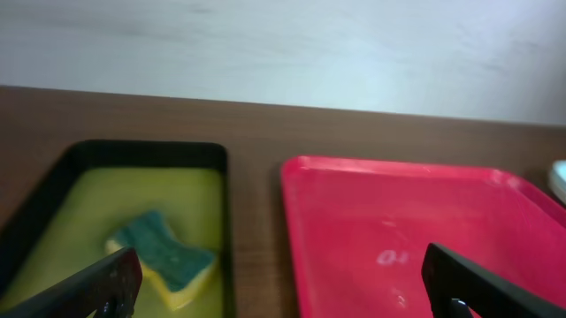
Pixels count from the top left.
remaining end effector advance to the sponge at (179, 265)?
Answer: approx. 4.3 inches
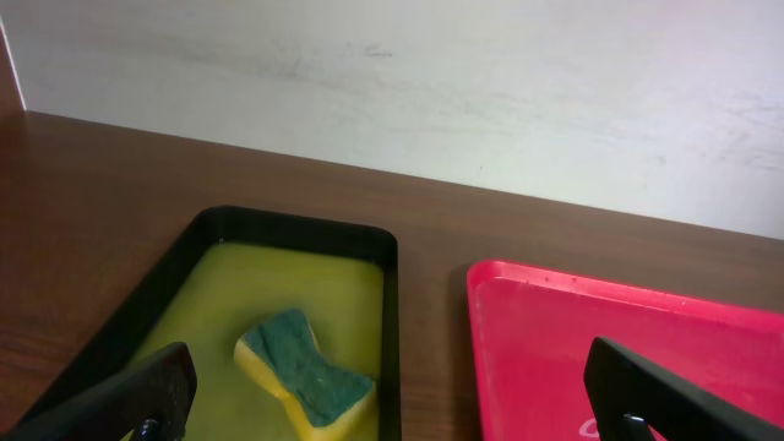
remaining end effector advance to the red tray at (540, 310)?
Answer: approx. 9.5 inches
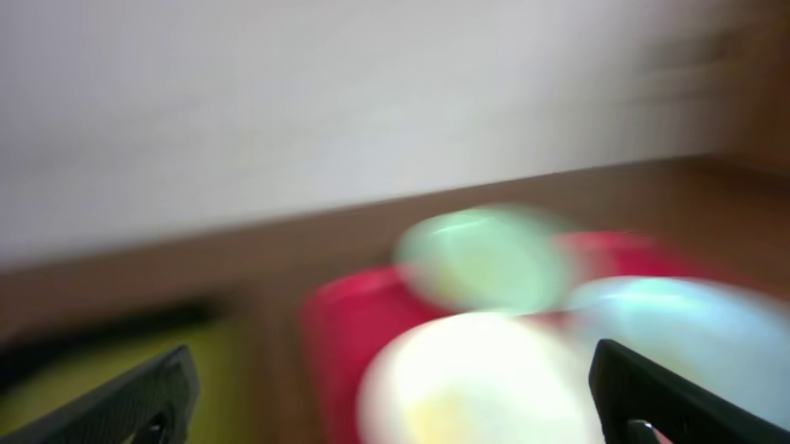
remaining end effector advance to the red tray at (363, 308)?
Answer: approx. 10.0 inches
